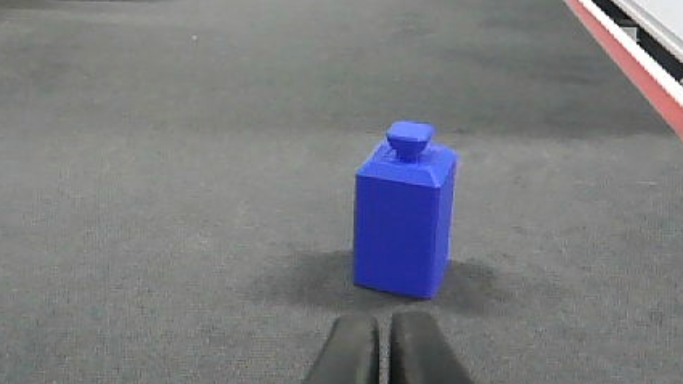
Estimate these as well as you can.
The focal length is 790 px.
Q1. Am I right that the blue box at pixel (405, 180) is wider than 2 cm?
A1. yes

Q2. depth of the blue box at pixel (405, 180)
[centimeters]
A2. About 40.3 cm.

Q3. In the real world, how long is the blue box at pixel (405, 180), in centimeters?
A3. I'd put the blue box at pixel (405, 180) at 9.3 cm.

